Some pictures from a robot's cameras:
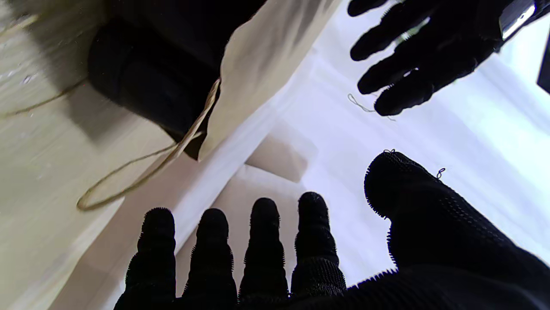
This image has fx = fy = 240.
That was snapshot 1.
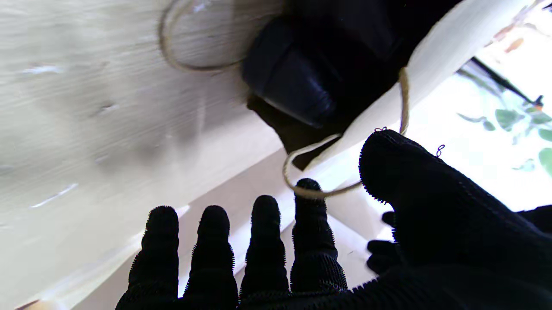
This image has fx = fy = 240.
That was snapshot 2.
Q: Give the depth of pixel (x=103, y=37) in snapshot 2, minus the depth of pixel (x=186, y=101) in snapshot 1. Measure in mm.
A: -59 mm
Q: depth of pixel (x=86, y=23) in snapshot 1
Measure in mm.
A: 162 mm
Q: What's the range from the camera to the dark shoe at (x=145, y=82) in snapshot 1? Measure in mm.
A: 183 mm
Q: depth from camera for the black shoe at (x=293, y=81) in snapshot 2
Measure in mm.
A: 199 mm
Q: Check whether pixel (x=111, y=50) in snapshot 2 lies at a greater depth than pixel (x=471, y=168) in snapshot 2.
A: nope
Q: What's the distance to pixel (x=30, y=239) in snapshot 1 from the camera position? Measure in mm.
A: 281 mm
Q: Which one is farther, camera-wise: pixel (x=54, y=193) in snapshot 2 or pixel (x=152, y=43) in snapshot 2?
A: pixel (x=54, y=193) in snapshot 2
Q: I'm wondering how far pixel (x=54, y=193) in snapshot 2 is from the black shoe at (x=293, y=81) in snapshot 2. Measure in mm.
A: 229 mm
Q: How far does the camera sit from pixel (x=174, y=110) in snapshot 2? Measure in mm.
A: 216 mm
